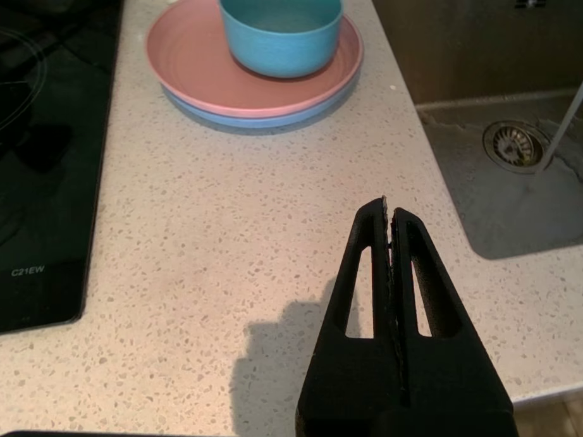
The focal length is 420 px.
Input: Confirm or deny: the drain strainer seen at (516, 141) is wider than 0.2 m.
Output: Nope
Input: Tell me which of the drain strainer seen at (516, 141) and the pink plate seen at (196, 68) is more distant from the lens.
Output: drain strainer
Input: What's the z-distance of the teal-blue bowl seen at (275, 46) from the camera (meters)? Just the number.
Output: 0.34
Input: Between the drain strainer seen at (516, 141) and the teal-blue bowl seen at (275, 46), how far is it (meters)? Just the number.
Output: 0.46
